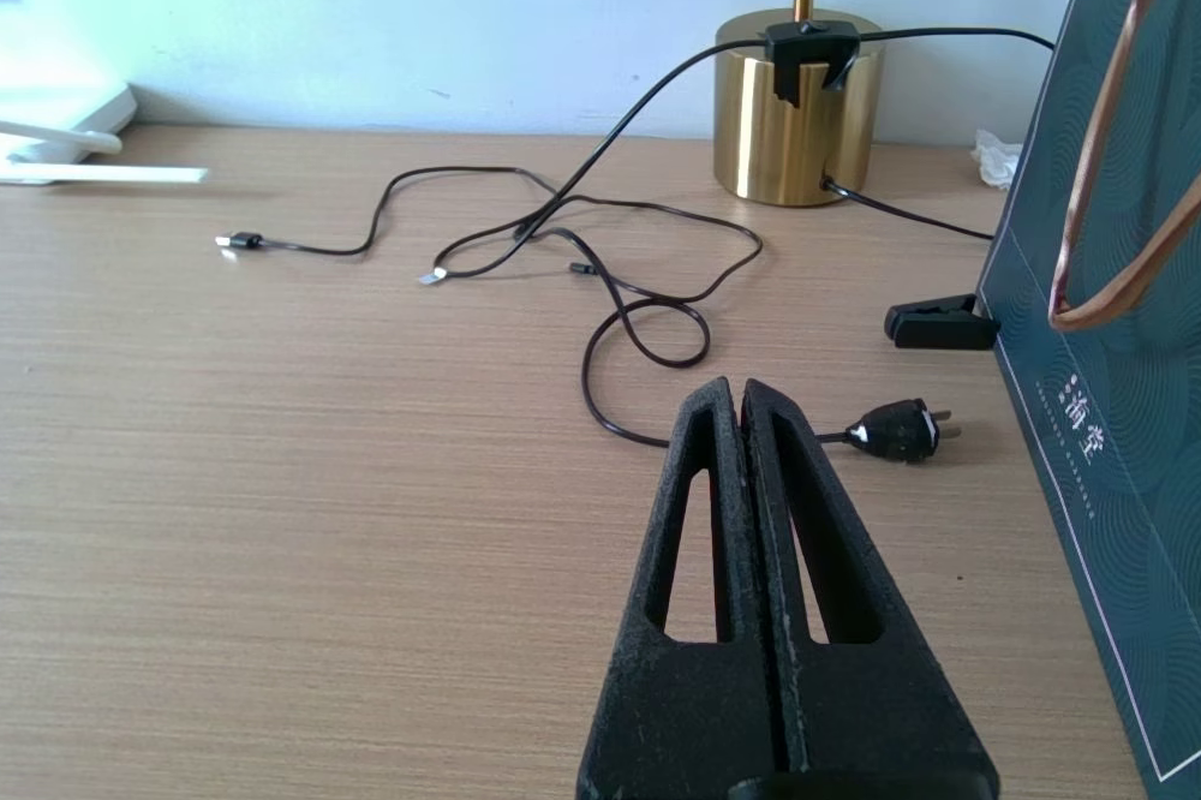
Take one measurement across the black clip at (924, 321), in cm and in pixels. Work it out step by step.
Real size ≈ 6.6 cm
Opposite edges: (885, 321), (998, 321)
Size in the image = 998 - 885 = 113 px
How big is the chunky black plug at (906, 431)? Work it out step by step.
Real size ≈ 4.7 cm
Opposite edges: (855, 446), (944, 421)
Size in the image = sqrt((944 - 855)^2 + (446 - 421)^2) = 92 px
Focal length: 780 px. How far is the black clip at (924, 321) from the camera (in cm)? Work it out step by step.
Distance from the camera = focal length * real size / size in the image = 780 * 6.6 / 113 = 45.6 cm
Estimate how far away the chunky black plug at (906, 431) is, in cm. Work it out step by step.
Distance from the camera = focal length * real size / size in the image = 780 * 4.7 / 92 = 39.8 cm
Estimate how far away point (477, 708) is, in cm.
31.0
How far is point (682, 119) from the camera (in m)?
0.661
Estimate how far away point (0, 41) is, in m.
0.646
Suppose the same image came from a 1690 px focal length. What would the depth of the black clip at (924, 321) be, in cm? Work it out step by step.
Distance from the camera = focal length * real size / size in the image = 1690 * 6.6 / 113 = 98.7 cm
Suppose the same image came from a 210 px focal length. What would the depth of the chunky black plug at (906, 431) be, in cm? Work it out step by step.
Distance from the camera = focal length * real size / size in the image = 210 * 4.7 / 92 = 10.7 cm
